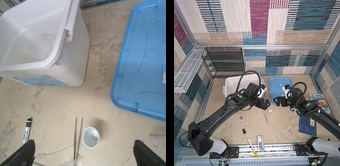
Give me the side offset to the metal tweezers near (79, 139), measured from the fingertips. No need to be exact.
Left: 12 millimetres.

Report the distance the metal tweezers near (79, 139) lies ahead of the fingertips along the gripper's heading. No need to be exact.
141 millimetres.

